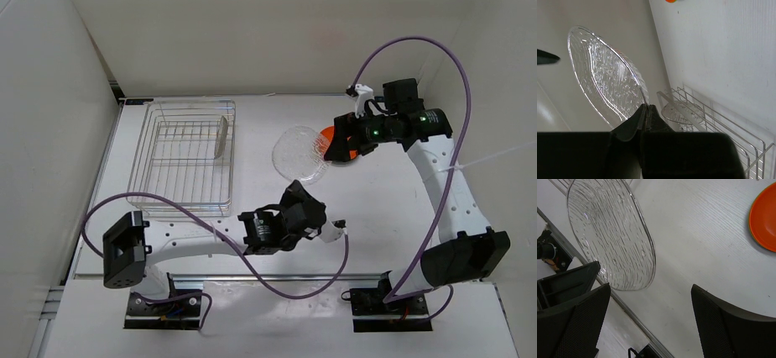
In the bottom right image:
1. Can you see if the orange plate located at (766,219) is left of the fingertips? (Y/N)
N.
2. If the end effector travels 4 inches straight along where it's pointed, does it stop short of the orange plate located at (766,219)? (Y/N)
Y.
